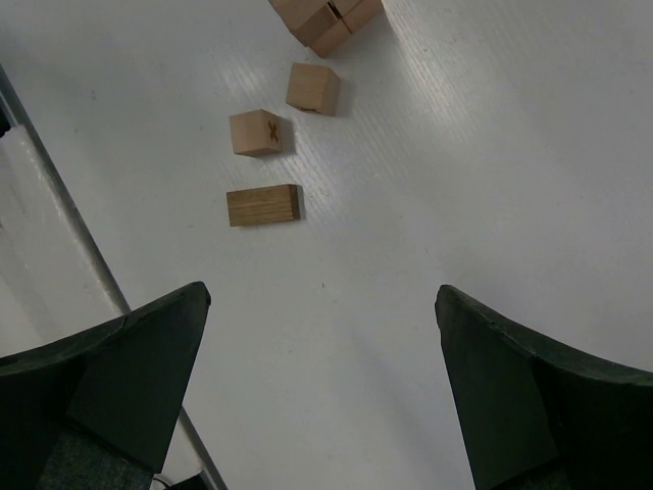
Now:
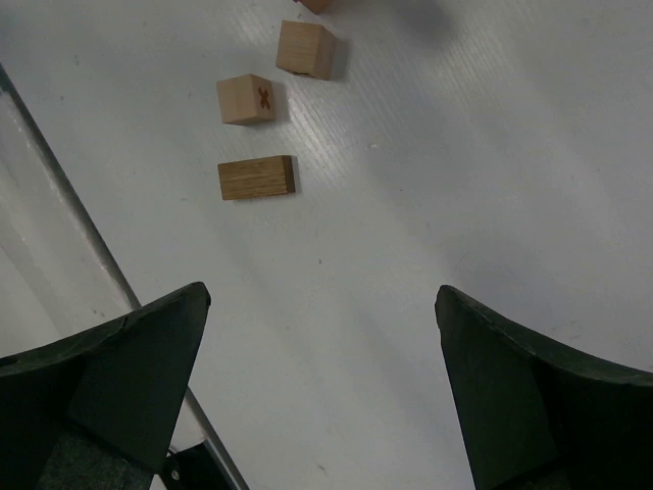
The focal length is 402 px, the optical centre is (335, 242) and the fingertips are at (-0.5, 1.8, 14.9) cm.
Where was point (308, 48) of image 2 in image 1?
[316, 87]
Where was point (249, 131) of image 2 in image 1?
[257, 162]
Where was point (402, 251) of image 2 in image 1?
[402, 274]
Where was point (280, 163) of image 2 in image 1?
[286, 192]
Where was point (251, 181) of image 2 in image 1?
[258, 208]
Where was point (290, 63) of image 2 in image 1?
[299, 100]
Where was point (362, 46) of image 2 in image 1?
[365, 86]
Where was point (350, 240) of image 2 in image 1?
[352, 264]
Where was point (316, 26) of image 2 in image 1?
[324, 67]
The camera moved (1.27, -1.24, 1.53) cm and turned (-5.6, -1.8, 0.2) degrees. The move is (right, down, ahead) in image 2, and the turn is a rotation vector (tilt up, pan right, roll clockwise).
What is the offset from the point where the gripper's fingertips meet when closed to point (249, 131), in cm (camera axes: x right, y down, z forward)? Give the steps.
In image 1: (257, 162)
Lens distortion: small
With the camera's turn undone = (257, 162) rotated by (5.6, 1.8, -0.2) degrees = (268, 121)
Parallax in x = 268 − 249 = 19 px
Pixels from centre = 268 − 335 = -67 px
Depth = (focal length × move right − pixels from centre × move ahead) ÷ parallax = (402 × 1.27 − (-67) × 1.53) ÷ 19 = (510.54 − (-102.51)) ÷ 19 = 613.05 ÷ 19 = 32.3 cm
Right of the camera = (x − centre x) × depth ÷ focal length = (249 − 335) × 32.3 ÷ 402 = -6.9 cm
Down from the camera = (y − centre y) × depth ÷ focal length = (131 − 242) × 32.3 ÷ 402 = -8.9 cm
From the fingertips = (right, down, depth) − fingertips = (-6.9, -8.9, 32.3) − (-0.5, 1.8, 14.9) = (-6.4, -10.7, 17.4) cm
Between the fingers? no
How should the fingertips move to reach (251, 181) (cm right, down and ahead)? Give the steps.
In image 1: (258, 208)
Lens distortion: small
With the camera's turn undone = (258, 208) rotated by (5.6, 1.8, -0.2) degrees = (270, 169)
Parallax in x = 270 − 251 = 19 px
Pixels from centre = 270 − 335 = -65 px
Depth = (focal length × move right − pixels from centre × move ahead) ÷ parallax = (402 × 1.27 − (-65) × 1.53) ÷ 19 = (510.54 − (-99.45)) ÷ 19 = 609.99 ÷ 19 = 32.1 cm
Right of the camera = (x − centre x) × depth ÷ focal length = (251 − 335) × 32.1 ÷ 402 = -6.7 cm
Down from the camera = (y − centre y) × depth ÷ focal length = (181 − 242) × 32.1 ÷ 402 = -4.9 cm
From the fingertips = (right, down, depth) − fingertips = (-6.7, -4.9, 32.1) − (-0.5, 1.8, 14.9) = (-6.2, -6.7, 17.2) cm
Between the fingers? no
